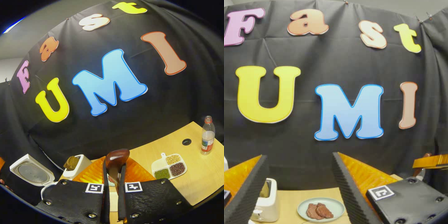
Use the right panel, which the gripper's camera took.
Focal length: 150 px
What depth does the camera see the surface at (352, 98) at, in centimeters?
About 72.4 cm.
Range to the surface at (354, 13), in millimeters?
About 749 mm.
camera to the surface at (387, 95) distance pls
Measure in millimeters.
About 746 mm.
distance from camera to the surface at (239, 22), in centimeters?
About 59.7 cm.
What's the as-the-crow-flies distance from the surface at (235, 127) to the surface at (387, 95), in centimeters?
About 80.6 cm.
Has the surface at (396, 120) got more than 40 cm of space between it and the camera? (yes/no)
Yes.
